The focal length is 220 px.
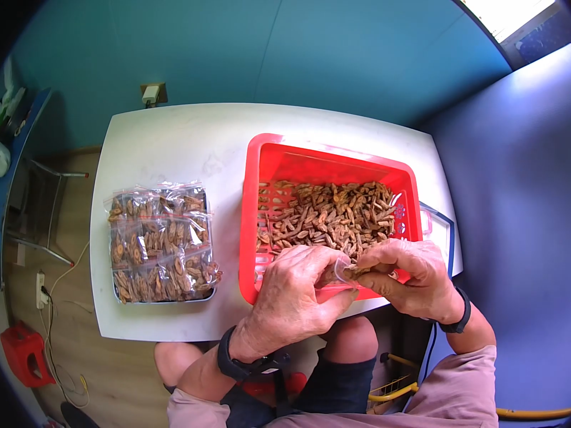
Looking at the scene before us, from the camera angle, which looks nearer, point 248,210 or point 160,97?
point 248,210

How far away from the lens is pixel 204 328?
32.5 cm

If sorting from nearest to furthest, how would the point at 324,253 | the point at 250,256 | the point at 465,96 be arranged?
the point at 324,253 < the point at 250,256 < the point at 465,96

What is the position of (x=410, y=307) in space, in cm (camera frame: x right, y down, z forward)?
(11.8, 9.0, 17.1)

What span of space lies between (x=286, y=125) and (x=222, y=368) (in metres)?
0.457

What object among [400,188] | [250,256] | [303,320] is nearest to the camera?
[303,320]

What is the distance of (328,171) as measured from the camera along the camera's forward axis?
0.357m

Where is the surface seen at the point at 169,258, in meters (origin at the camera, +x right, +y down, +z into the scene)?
(-0.171, 0.065, 0.286)

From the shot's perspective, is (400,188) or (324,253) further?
(400,188)

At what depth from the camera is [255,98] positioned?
0.586 meters

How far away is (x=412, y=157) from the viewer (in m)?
0.538

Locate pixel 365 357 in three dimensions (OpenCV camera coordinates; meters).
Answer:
(0.153, 0.283, 0.341)

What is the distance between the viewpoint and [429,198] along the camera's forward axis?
1.657 feet

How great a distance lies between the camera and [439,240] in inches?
19.25

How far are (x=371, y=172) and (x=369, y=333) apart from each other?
31.5 cm

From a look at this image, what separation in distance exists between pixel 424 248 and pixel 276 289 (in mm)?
146

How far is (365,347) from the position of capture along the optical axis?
351mm

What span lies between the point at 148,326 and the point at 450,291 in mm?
460

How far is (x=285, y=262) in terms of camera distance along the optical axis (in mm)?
212

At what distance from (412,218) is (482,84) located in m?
0.563

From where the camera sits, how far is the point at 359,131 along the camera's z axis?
1.667ft

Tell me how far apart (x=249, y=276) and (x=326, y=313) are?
99mm
